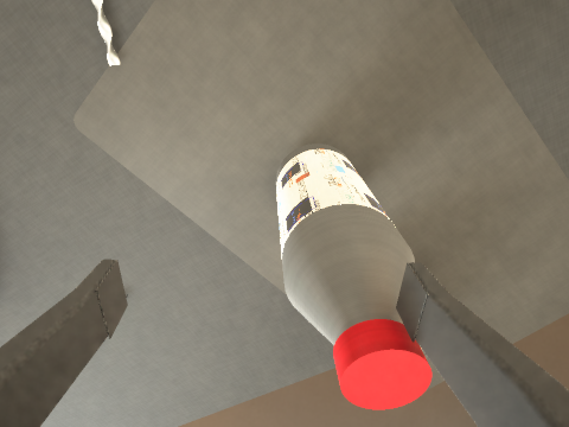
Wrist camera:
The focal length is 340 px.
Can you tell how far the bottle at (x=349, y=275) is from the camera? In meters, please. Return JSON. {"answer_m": 0.135}
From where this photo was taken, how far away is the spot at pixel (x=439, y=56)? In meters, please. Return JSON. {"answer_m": 0.237}
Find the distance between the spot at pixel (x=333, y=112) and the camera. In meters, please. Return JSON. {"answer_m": 0.250}
